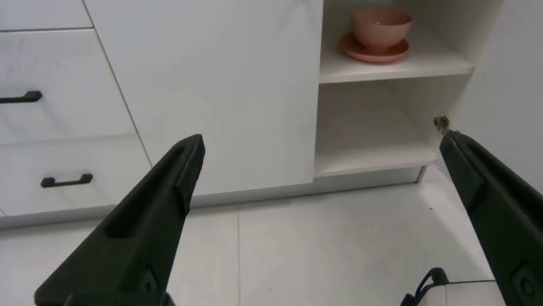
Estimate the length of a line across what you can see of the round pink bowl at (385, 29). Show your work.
True size ≈ 12.9 cm
Edge pixels: (352, 29), (409, 29)
Apparent size = 409 - 352 = 57 px
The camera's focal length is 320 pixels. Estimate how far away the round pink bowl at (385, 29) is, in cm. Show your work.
Depth = focal length × true size / apparent size = 320 × 12.9 / 57 = 72.4 cm
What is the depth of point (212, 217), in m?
0.889
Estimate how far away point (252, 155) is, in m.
0.755
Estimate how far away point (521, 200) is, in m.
0.093
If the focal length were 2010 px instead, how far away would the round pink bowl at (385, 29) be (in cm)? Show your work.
Depth = focal length × true size / apparent size = 2010 × 12.9 / 57 = 454.9 cm
